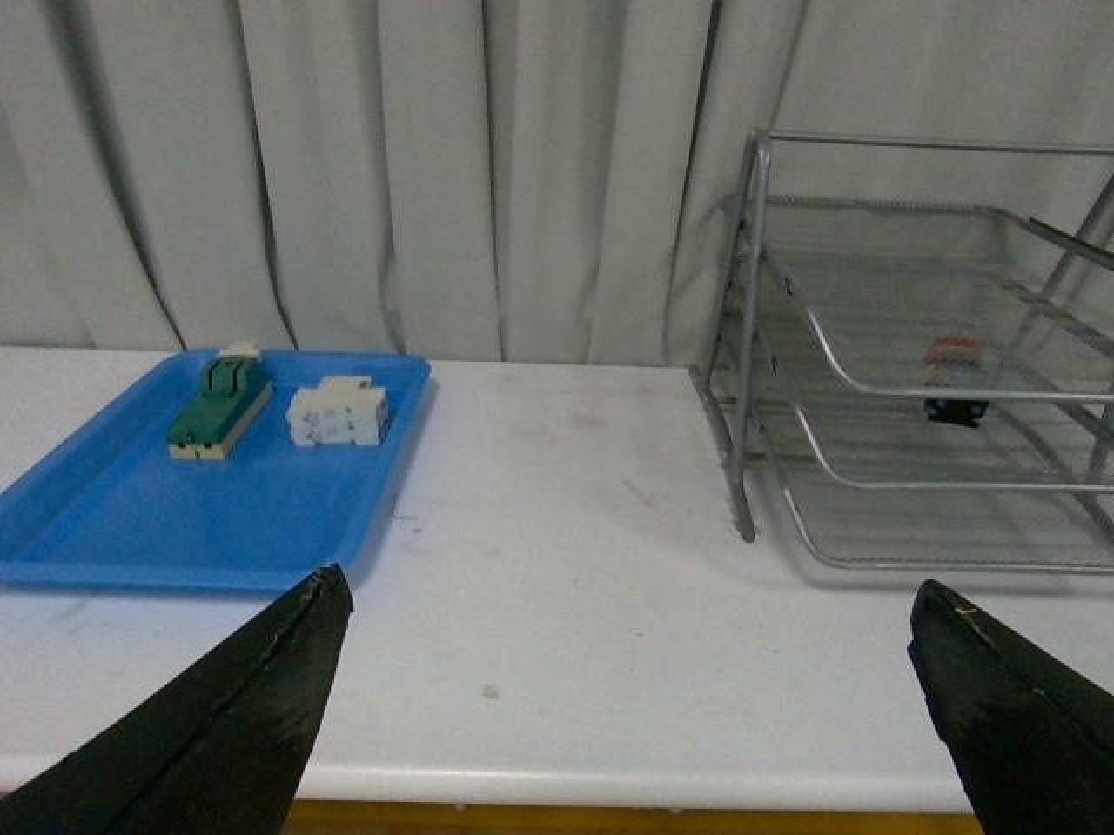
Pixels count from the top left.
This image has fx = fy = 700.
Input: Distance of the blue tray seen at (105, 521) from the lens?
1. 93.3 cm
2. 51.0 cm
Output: 2
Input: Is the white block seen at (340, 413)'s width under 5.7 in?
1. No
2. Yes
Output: 2
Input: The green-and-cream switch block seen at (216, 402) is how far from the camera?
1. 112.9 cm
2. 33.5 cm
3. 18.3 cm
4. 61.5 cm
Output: 4
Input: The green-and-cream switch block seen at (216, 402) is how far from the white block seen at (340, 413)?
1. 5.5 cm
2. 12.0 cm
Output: 2
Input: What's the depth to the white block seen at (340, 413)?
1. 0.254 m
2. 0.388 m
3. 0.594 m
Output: 3
